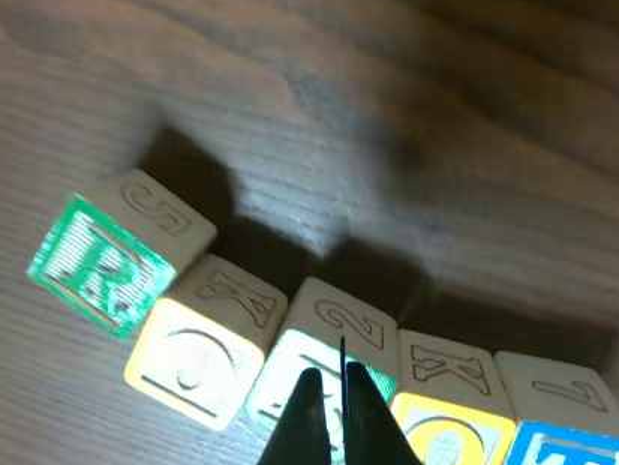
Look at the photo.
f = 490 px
Prompt: In the camera's frame, what displacement brings the green block at pixel column 95, row 266 to where the cube at pixel column 206, row 341 is? Give left/right, up/down and forward/back. (in cm) Positive means right and down and forward.
Response: [+2.6, +1.9, +0.3]

Prompt: Can you confirm whether the green block at pixel column 95, row 266 is narrower than 5.8 centimeters? True or false?
Response: True.

